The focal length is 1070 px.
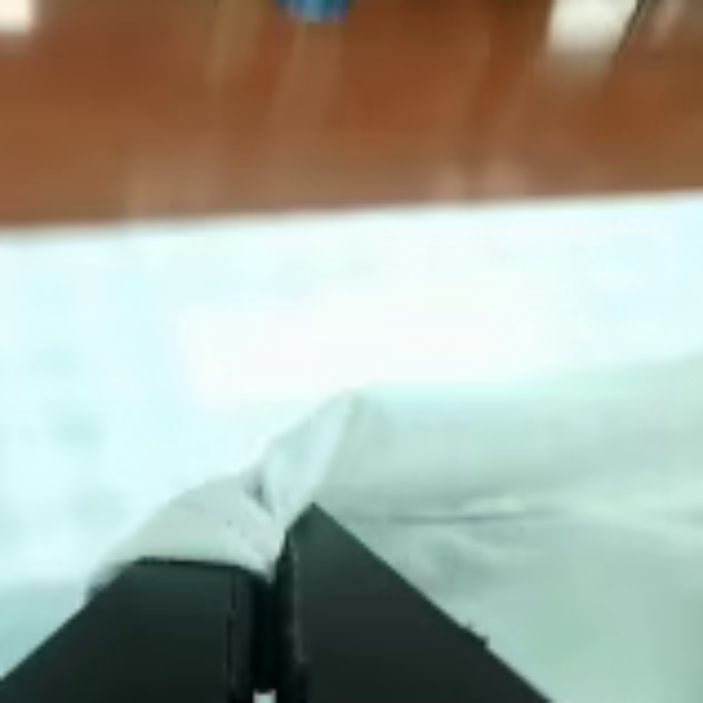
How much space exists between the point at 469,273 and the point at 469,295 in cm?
3.3

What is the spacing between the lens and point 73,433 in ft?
2.63

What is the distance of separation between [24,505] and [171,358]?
189 mm

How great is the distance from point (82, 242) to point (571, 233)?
510 mm

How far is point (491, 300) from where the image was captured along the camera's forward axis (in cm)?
103.5

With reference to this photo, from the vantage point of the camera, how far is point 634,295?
109.2cm

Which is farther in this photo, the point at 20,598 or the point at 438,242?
the point at 438,242

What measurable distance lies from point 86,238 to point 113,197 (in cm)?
6.4

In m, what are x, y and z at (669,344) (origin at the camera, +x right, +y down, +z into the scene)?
(0.305, -0.006, 1.051)

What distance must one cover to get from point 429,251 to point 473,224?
75 mm

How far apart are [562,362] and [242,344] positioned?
30.0 centimetres

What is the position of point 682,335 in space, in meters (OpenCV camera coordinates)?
(0.322, -0.015, 1.066)

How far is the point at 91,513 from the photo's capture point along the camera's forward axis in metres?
0.76

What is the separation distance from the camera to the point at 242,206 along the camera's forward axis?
104.8cm

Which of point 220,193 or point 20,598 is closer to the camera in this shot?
point 20,598

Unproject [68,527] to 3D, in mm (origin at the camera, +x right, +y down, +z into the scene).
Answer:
(-199, 125, 744)

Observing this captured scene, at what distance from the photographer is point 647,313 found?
42.42 inches

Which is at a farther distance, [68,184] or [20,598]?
[68,184]

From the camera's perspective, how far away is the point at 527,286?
1063mm

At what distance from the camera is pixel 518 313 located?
40.58 inches

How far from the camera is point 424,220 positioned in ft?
3.61
